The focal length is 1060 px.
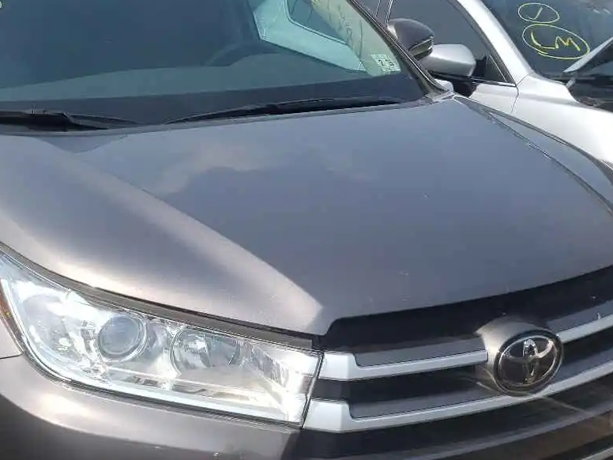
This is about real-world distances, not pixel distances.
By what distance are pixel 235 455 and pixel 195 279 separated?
364 mm

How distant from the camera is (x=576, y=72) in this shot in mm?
5057

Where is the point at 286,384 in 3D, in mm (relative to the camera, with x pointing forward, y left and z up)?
(2049, 39, -300)

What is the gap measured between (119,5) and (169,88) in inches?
17.4

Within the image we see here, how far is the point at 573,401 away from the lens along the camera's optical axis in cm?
230

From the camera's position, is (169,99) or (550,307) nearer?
(550,307)

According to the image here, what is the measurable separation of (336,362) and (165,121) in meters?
1.12

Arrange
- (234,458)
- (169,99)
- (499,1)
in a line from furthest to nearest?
(499,1), (169,99), (234,458)

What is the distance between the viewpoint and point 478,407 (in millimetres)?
2148

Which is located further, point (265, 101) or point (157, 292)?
point (265, 101)

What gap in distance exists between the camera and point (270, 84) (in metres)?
3.26

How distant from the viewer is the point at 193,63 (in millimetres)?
3287

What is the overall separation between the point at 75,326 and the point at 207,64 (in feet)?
4.58

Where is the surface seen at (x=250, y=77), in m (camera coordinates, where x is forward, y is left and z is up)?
(3.28, 0.18, 0.46)

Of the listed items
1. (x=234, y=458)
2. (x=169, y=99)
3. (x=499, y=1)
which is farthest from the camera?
(x=499, y=1)

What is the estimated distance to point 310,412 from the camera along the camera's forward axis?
6.63ft

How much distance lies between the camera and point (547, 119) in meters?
5.06

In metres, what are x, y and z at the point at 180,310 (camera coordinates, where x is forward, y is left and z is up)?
(2.08, 0.25, -0.16)

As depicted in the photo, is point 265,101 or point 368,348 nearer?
point 368,348

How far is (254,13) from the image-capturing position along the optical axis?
369cm

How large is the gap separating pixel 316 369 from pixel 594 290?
2.47 feet

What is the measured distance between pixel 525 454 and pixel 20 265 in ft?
3.70

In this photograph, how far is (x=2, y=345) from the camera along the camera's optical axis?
7.09 ft
